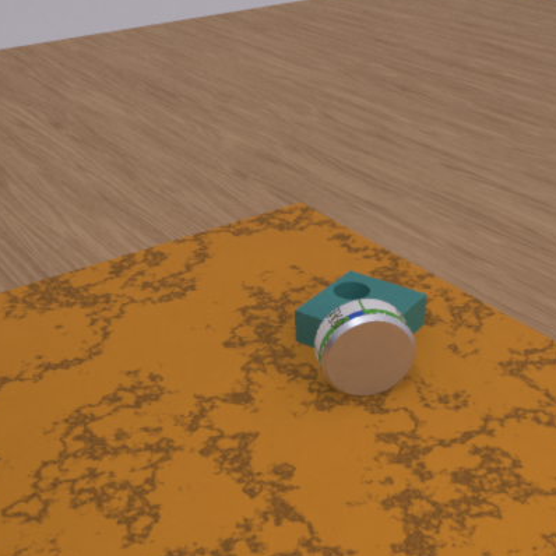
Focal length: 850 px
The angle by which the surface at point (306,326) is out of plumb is 0°.
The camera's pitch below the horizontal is 28°.
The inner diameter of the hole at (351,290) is 4cm.
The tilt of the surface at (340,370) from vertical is 0°.
